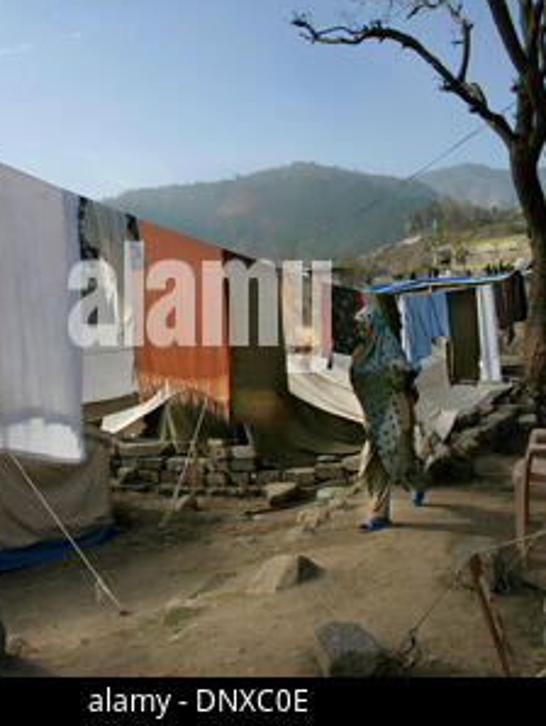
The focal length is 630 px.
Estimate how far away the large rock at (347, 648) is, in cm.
279.5
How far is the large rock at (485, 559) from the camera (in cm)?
361.2
